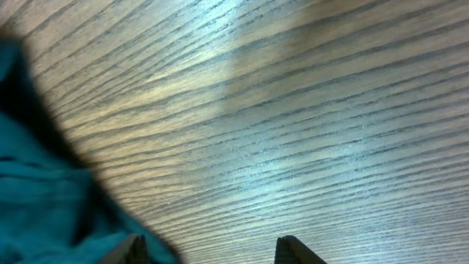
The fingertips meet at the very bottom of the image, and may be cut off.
1. The distance from the gripper fingertips to the cloth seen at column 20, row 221 is what, in centimetres? Format: JSON
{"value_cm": 17.3}
